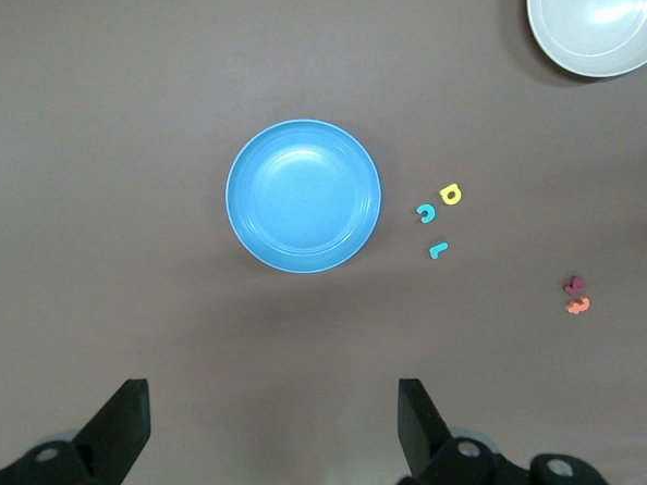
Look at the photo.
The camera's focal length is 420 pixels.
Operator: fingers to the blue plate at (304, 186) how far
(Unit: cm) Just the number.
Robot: 41.0
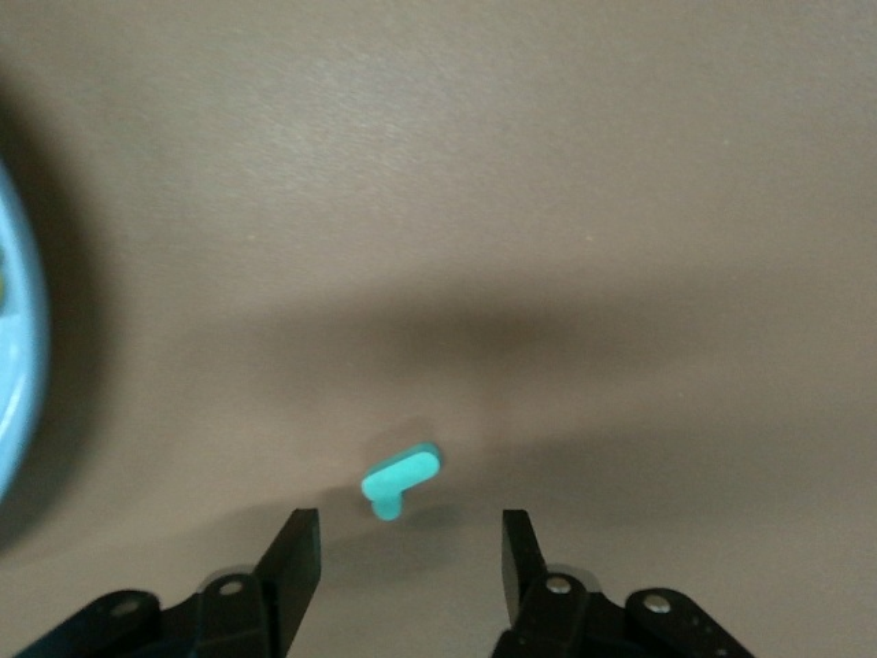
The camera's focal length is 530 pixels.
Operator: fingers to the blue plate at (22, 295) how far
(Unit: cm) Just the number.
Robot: 12.2
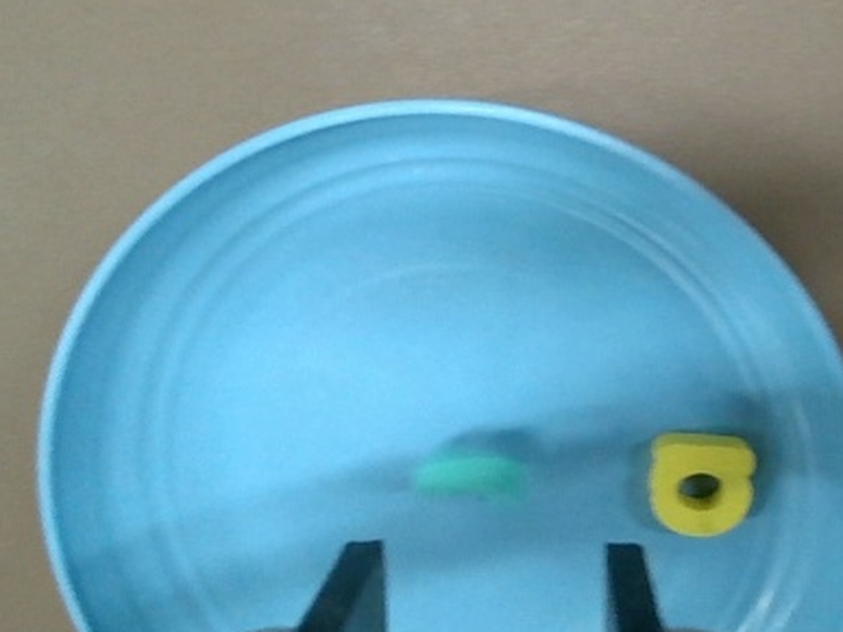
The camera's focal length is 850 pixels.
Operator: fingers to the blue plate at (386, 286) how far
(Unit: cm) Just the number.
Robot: 7.9
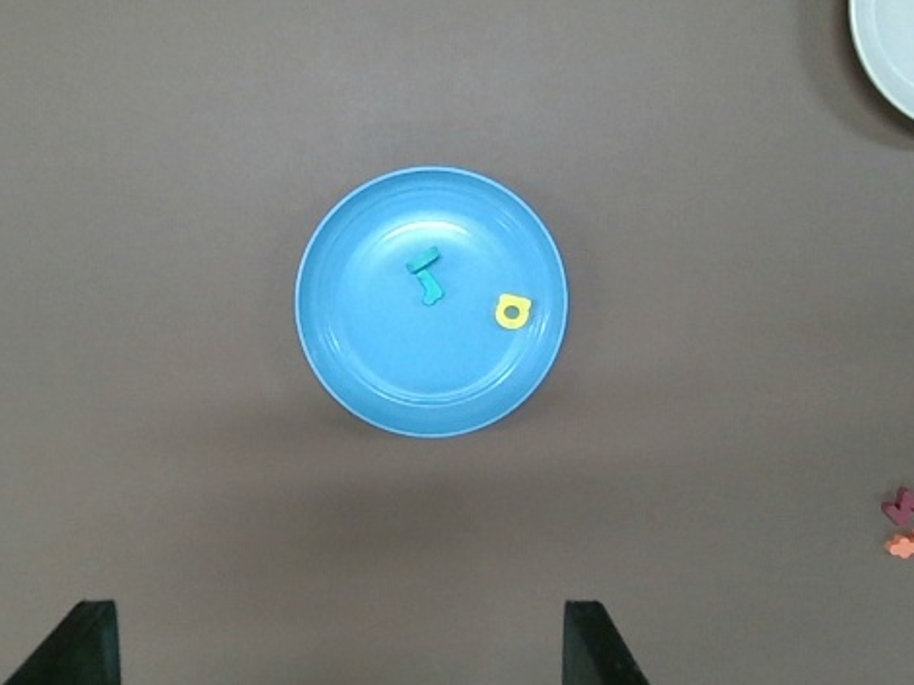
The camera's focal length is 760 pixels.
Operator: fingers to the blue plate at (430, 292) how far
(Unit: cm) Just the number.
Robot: 41.2
